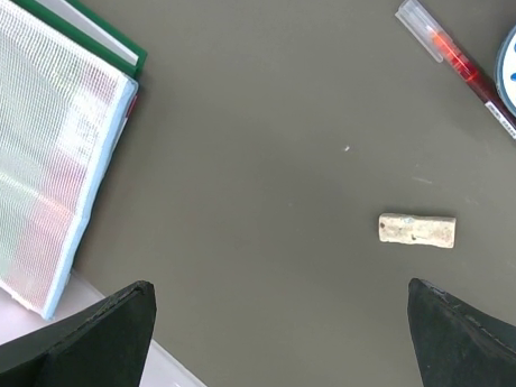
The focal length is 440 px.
How far away along the pointing direction is the folder seen at column 14, row 132 from the gripper fingertips (millimetres)? Roughly is fine.
Around 255 mm
How far away along the pointing direction is the beige eraser seen at column 416, row 230 from the gripper fingertips (millimetres)? Roughly is fine.
Around 129 mm
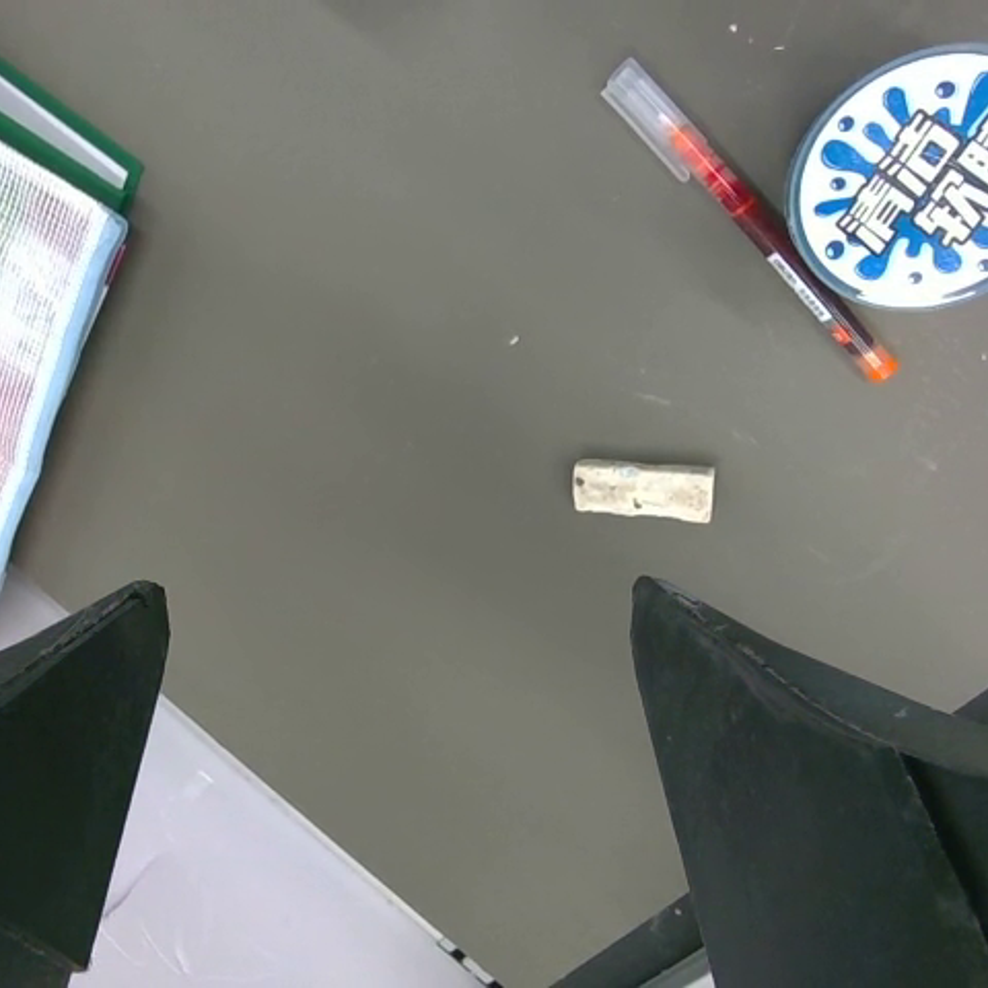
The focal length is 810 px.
How far away along the pointing direction is the round grey tape roll seen at column 929, row 175 from the gripper fingertips (millimetres)? Roughly is fine.
Around 112 mm
How far away along the pointing direction is the beige eraser seen at column 647, row 492 from the gripper fingertips (millimetres)? Roughly is fine.
Around 127 mm
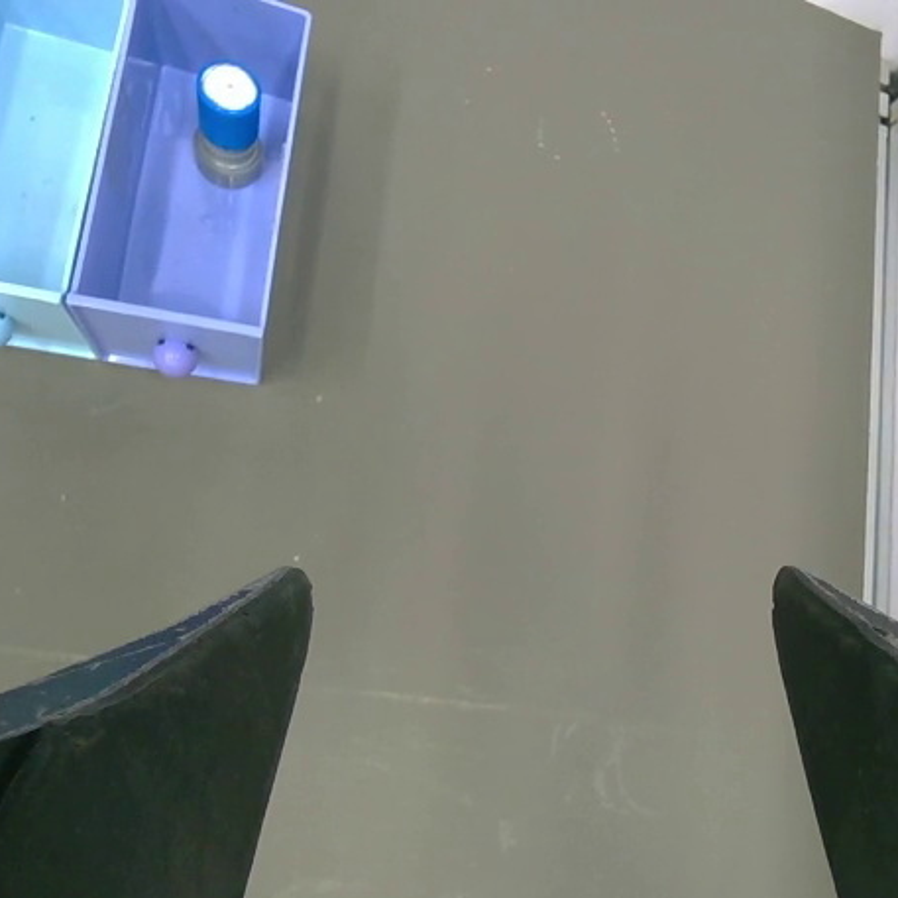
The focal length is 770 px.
How far away along the pointing direction is the purple bin seen at column 168, row 254 from the gripper fingertips (millimetres)? Roughly is fine.
Around 258 mm
How far away along the pointing direction is the blue-capped bottle seen at column 228, row 120 from the gripper fingertips (millimetres)? Roughly is fine.
Around 274 mm
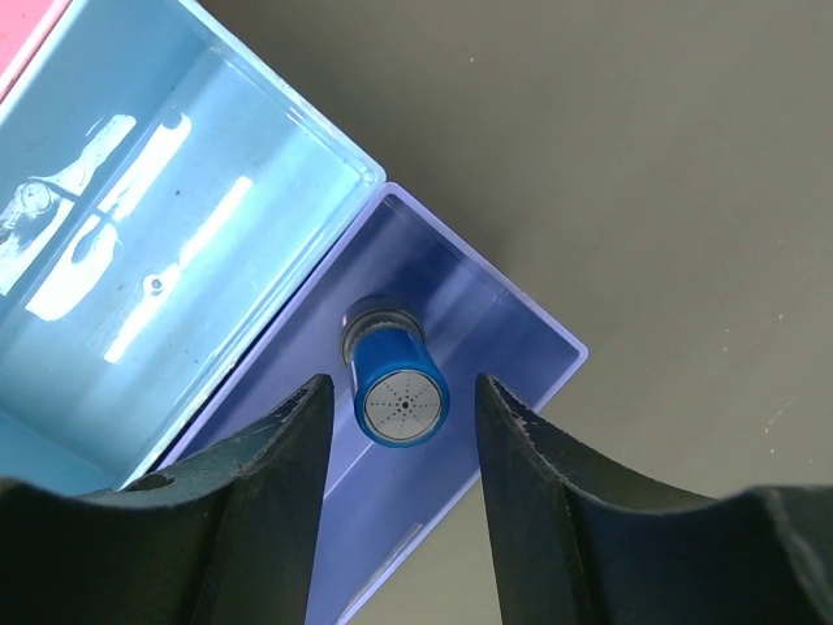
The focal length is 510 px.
How far away along the pointing direction is the purple-blue bin seen at column 457, row 280 from the gripper fingertips (millimetres)? Roughly is fine.
Around 60 mm
